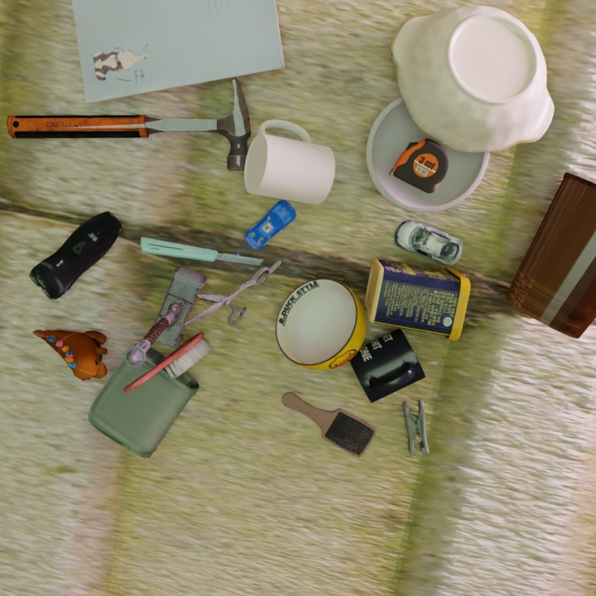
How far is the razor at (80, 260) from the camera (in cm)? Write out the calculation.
Edges: (40, 288), (117, 219)
Physical size parallel to the image plane: about 13.6 cm
Size in pixels = sqrt((117 - 40)^2 + (288 - 219)^2) = 103 px
Focal length: about 760 px
Depth = focal length * physical size / size in pixels = 760 * 13.6 / 103 = 100.3 cm
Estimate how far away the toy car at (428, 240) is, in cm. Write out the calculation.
Edges: (395, 230), (461, 255)
Physical size parallel to the image plane: about 9.1 cm
Size in pixels = sqrt((461 - 395)^2 + (255 - 230)^2) = 71 px
Depth = focal length * physical size / size in pixels = 760 * 9.1 / 71 = 97.4 cm
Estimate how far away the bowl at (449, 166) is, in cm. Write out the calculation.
Edges: (371, 126), (475, 189)
Physical size parallel to the image plane: about 15.2 cm
Size in pixels = sqrt((475 - 371)^2 + (189 - 126)^2) = 122 px
Depth = focal length * physical size / size in pixels = 760 * 15.2 / 122 = 94.7 cm
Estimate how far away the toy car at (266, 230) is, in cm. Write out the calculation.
Edges: (236, 254), (291, 205)
Physical size parallel to the image plane: about 9.4 cm
Size in pixels = sqrt((291 - 236)^2 + (254 - 205)^2) = 74 px
Depth = focal length * physical size / size in pixels = 760 * 9.4 / 74 = 96.5 cm
